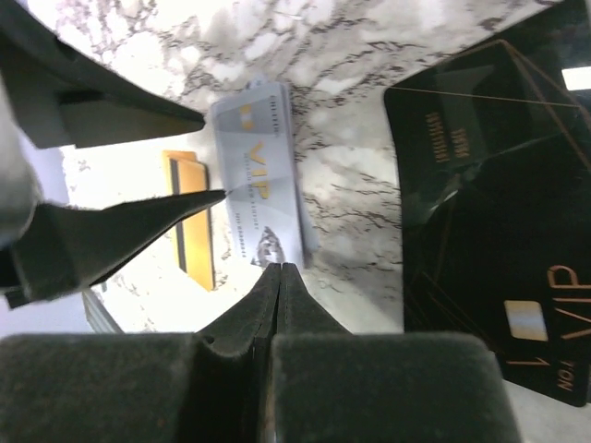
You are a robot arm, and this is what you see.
Question: Which sits in front relative to the camera, pixel [167, 23] or pixel [471, 35]?
Answer: pixel [471, 35]

Question: Tell me how far into the scene pixel [241, 194] sits, measured from the camera. Measure in mm.
Answer: 191

Question: In this photo, does pixel [78, 247] lie less than 200 millimeters from the point the shot was taken from? True or false?
Answer: True.

Question: what is distance of pixel [115, 293] to the camera
Measure in mm.
Answer: 481

